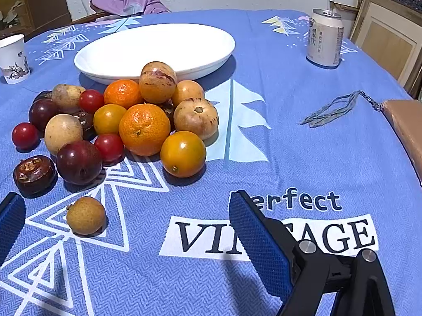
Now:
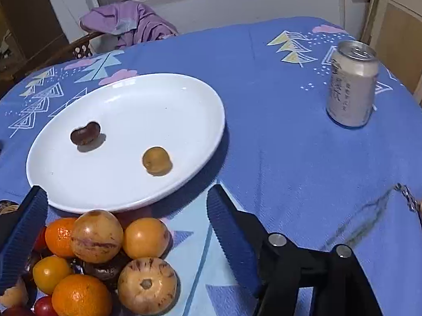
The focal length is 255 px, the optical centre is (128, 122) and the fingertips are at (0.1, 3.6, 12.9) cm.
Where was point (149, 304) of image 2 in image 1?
[204, 120]
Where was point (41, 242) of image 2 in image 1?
[96, 103]
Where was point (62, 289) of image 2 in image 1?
[133, 111]
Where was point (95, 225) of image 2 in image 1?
[160, 66]
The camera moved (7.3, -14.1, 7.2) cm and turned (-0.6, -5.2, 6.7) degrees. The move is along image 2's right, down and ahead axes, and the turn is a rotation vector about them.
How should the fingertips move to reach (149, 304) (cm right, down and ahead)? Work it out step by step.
In image 1: (204, 120)
Lens distortion: too large to triangulate
Estimated depth ≈ 14.6 cm
Right of the camera ≈ 1.5 cm
Down from the camera ≈ 12.9 cm
Offset = (right, down, depth) - fingertips = (1.5, 12.9, 14.6) - (0.1, 3.6, 12.9) = (1.4, 9.3, 1.7) cm
Between the fingers? no
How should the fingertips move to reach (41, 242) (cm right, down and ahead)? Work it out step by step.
In image 1: (96, 103)
Lens distortion: too large to triangulate
Estimated depth ≈ 21.9 cm
Right of the camera ≈ -8.5 cm
Down from the camera ≈ 11.7 cm
Offset = (right, down, depth) - fingertips = (-8.5, 11.7, 21.9) - (0.1, 3.6, 12.9) = (-8.6, 8.1, 9.0) cm
Between the fingers? no
